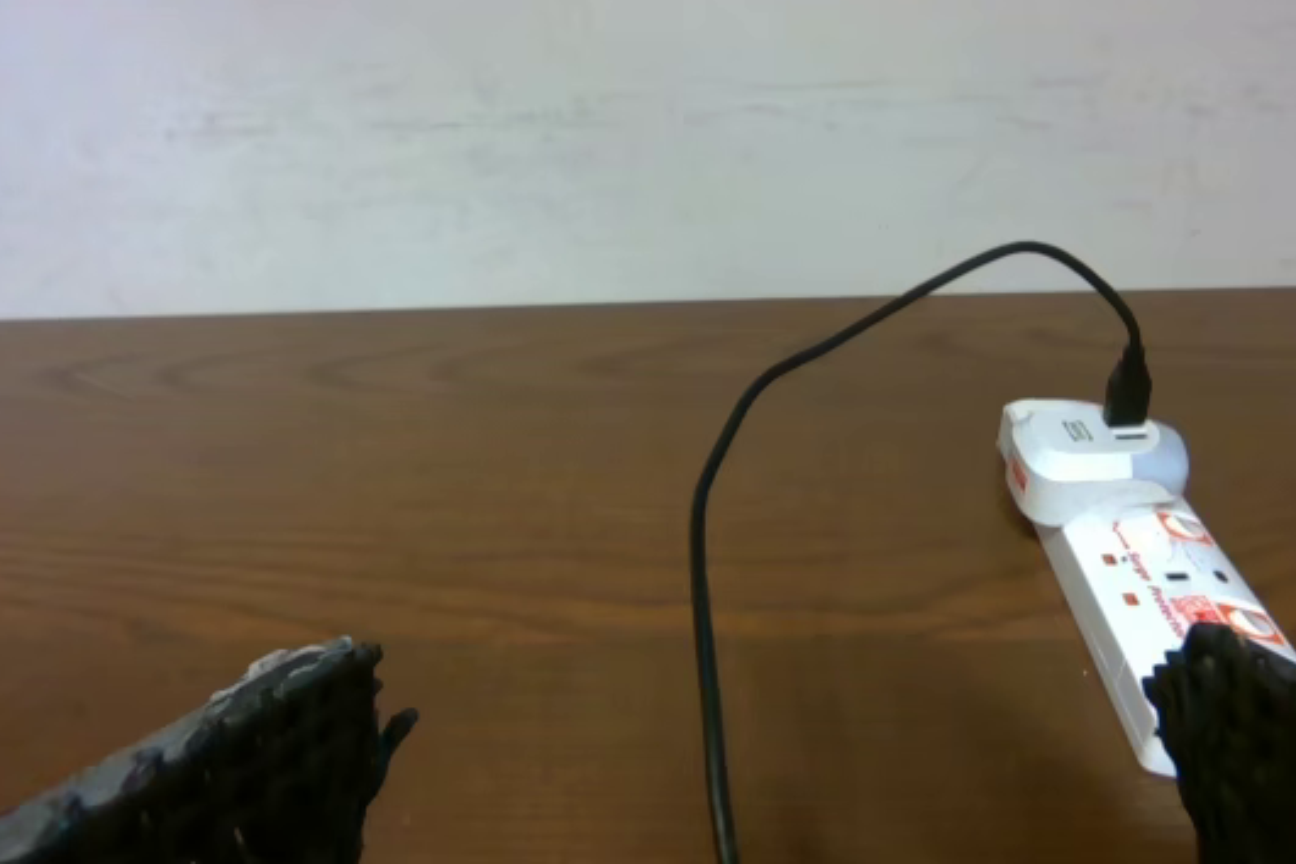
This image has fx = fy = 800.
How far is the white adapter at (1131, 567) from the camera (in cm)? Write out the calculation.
Physical size: about 6.5 cm
Edge pixels: (1068, 602), (1203, 528)
Apparent size = sqrt((1203 - 1068)^2 + (602 - 528)^2) = 154 px
Distance = focal length * physical size / apparent size = 800 * 6.5 / 154 = 33.8 cm
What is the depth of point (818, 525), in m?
0.374
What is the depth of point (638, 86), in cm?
54.2
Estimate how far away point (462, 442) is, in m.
0.455
